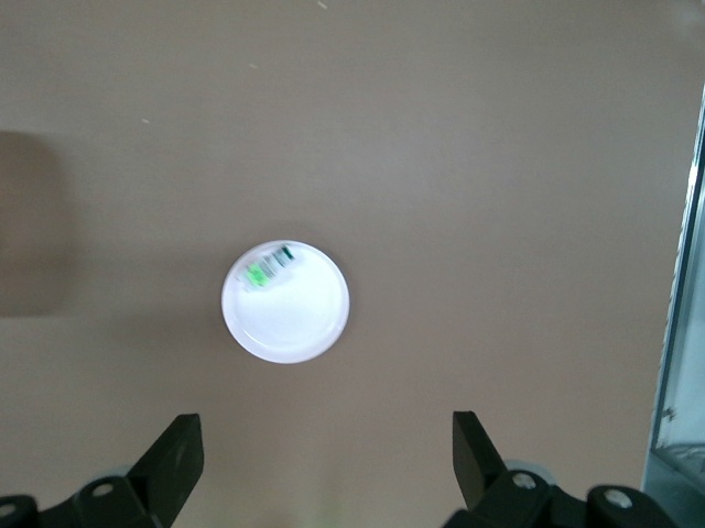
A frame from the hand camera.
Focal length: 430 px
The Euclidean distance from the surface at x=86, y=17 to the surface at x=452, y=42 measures 19.8 inches.
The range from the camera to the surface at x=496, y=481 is 4.3 inches.
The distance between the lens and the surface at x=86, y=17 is 22.1 inches.
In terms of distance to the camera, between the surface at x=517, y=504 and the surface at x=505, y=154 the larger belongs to the surface at x=505, y=154.
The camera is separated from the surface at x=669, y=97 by 26.1 inches.
